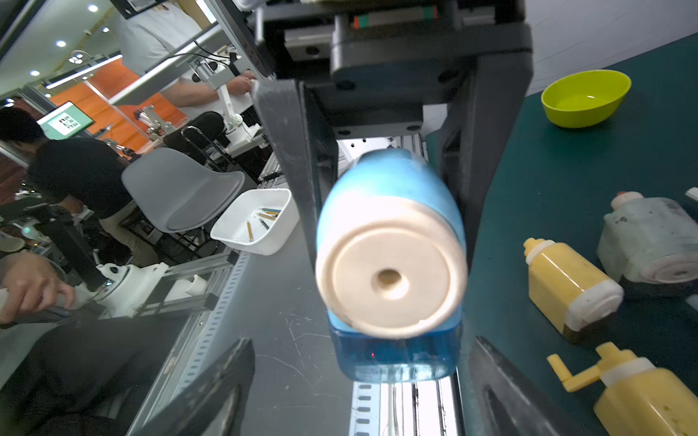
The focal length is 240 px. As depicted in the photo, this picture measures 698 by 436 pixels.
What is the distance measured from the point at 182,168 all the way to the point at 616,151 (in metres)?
1.448

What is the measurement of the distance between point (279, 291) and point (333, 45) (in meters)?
0.482

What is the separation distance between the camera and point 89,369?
52.2cm

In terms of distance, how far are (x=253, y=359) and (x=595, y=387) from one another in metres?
0.323

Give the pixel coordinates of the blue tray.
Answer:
[396, 359]

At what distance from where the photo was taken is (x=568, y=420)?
0.061 meters

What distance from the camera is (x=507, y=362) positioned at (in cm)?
8.1

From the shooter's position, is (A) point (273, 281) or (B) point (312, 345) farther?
(A) point (273, 281)

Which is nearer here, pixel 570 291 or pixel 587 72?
pixel 570 291

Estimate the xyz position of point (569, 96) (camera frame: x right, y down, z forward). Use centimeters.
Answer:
(41.0, -20.9, 47.4)

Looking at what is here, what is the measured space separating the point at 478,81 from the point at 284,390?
1.403 ft

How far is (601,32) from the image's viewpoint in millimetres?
469

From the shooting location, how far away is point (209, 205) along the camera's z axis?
3.391 feet

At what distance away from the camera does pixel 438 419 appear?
0.891 feet

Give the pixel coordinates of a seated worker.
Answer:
(72,170)

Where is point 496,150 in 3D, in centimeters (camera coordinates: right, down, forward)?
(5.3, -2.2, 9.5)

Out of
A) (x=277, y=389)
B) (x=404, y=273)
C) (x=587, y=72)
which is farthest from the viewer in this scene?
(x=587, y=72)

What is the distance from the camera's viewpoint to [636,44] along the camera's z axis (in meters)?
0.478

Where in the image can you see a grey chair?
(184, 193)

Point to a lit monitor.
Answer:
(65,121)

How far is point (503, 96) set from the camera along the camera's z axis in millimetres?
86
